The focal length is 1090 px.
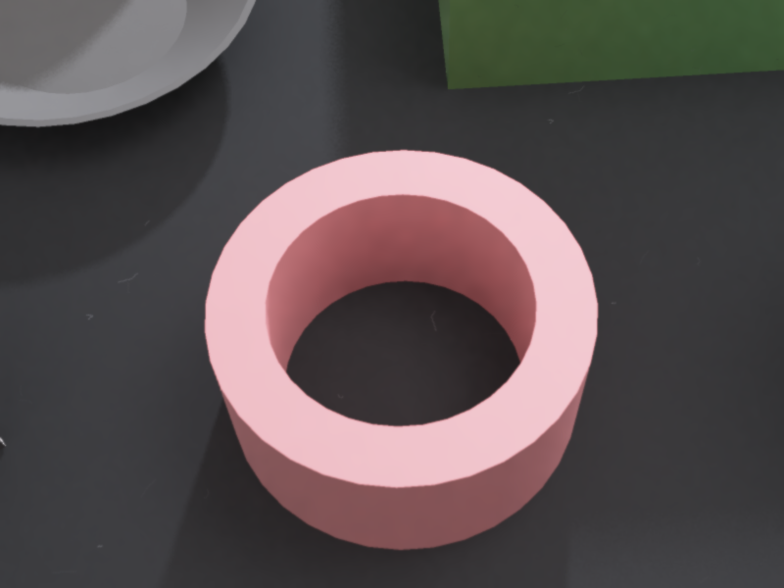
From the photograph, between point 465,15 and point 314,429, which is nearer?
point 314,429

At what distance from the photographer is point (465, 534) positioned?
314 mm

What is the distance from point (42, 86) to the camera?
41.2 centimetres

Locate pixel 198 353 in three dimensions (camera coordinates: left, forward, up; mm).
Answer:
(63, 353, -19)

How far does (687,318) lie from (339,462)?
5.41 inches

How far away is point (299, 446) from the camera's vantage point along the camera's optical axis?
28.3cm

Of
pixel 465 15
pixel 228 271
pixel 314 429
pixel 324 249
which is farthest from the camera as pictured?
pixel 465 15

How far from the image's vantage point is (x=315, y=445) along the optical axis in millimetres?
283

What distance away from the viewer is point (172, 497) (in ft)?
1.074

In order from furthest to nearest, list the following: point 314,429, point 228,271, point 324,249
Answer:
point 324,249, point 228,271, point 314,429

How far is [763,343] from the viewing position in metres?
0.350

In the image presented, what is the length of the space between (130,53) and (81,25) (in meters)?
0.026

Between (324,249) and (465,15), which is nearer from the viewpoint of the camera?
(324,249)

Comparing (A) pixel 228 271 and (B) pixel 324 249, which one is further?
(B) pixel 324 249

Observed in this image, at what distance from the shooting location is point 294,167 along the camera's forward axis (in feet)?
1.290

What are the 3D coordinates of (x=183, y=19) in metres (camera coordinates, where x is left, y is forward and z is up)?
(0.082, 0.429, 0.108)

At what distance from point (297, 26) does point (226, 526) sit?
205 mm

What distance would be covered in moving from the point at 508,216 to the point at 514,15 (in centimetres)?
9.6

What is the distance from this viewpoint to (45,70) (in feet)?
1.366

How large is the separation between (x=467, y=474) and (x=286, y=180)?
153 millimetres

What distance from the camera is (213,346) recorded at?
0.299 meters

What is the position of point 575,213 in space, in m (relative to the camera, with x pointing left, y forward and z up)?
(-0.064, 0.379, 0.028)

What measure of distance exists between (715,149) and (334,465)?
0.198m
